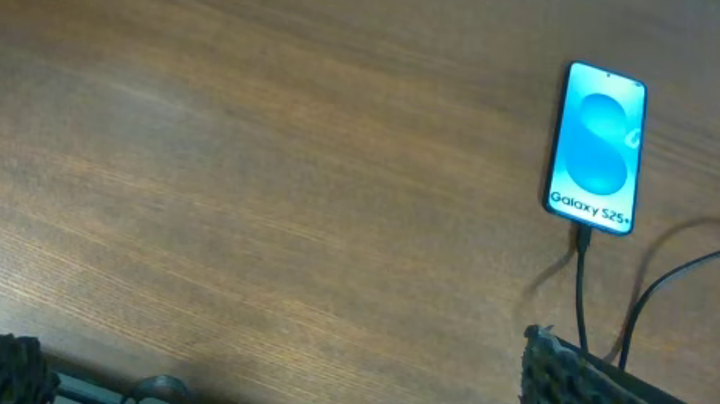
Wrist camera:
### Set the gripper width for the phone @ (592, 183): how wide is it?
78 mm

